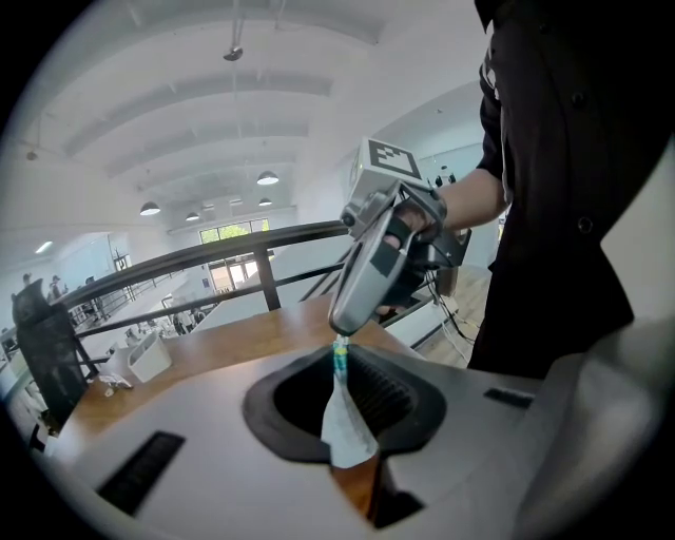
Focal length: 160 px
> I'm trying to figure out if the surface at column 282, row 282 or the surface at column 250, row 157 is closer to the camera. Which?
surface at column 282, row 282
> I'm trying to figure out if the surface at column 398, row 344 or the surface at column 273, row 139 is closer to the camera. Which?
surface at column 398, row 344
> I'm trying to figure out if the surface at column 336, row 308 or the surface at column 360, row 235 is closer to the camera. Which?
surface at column 336, row 308
> Estimate how far the surface at column 250, row 157 lies from the surface at column 398, row 344 in the physical scene. Give it in cm. Round it.
520
